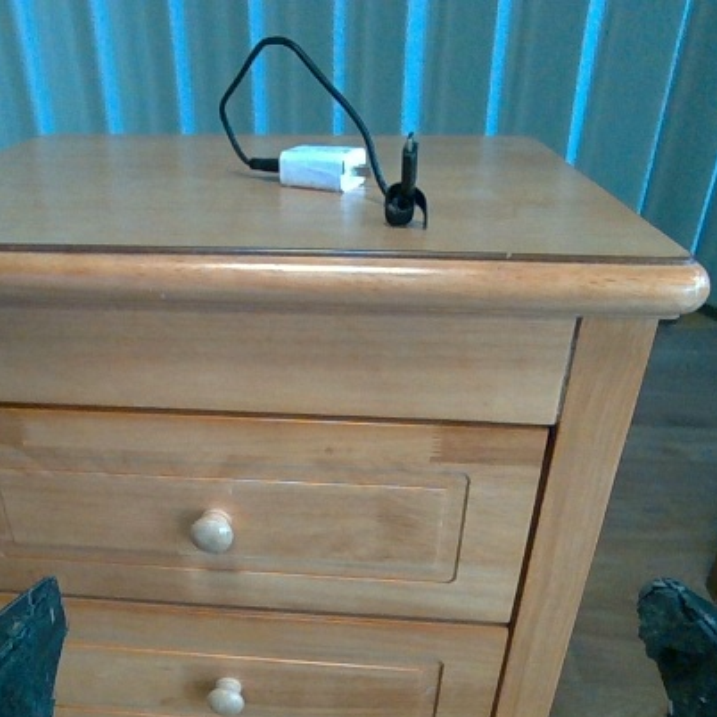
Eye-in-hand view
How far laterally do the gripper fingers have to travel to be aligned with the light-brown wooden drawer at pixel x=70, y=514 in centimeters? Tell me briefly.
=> 14.4 centimetres left.
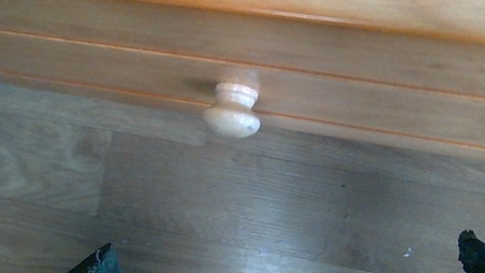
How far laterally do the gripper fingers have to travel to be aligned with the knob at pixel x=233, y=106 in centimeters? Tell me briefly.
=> 1.5 centimetres left.
